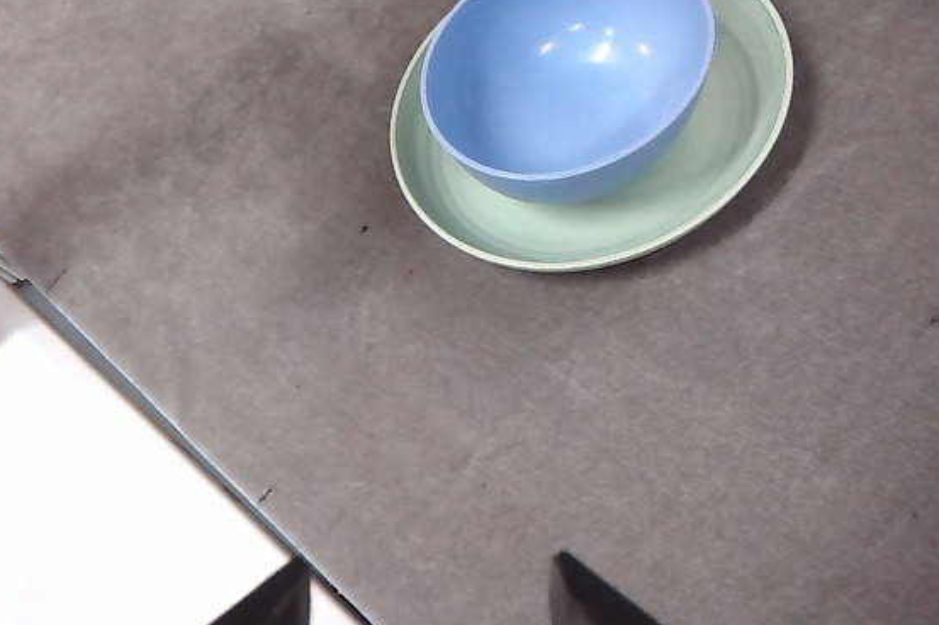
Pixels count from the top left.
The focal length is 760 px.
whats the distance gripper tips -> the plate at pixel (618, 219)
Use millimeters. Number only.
300

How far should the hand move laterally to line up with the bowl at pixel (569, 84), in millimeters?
right: 76

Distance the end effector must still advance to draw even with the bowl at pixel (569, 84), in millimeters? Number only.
340

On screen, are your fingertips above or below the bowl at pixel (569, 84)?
below

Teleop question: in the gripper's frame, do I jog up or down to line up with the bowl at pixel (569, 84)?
up

